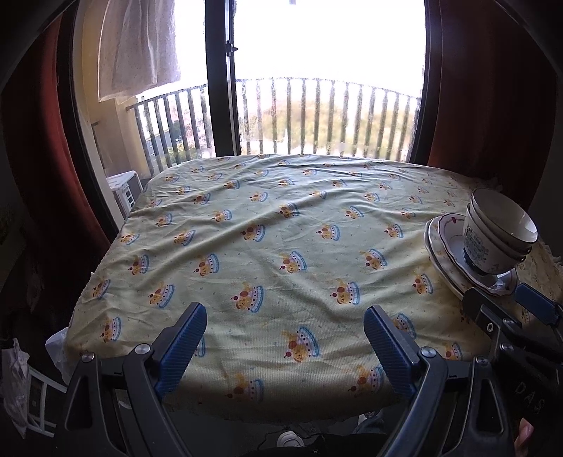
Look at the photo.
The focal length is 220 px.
(1) what is distance of the yellow cloth at <274, 246> to the camera
Answer in a sentence.
Solution: I'd say 12.1 inches.
(2) what is distance of the point at <284, 116> to the camera
Answer in a sentence.
Solution: I'd say 27.3 inches.
(3) what is distance of the point at <139, 209> to the camera
Answer in a sentence.
Solution: I'd say 15.4 inches.
(4) what is distance of the point at <285, 342> to the camera
Answer in a sentence.
Solution: I'd say 8.0 inches.
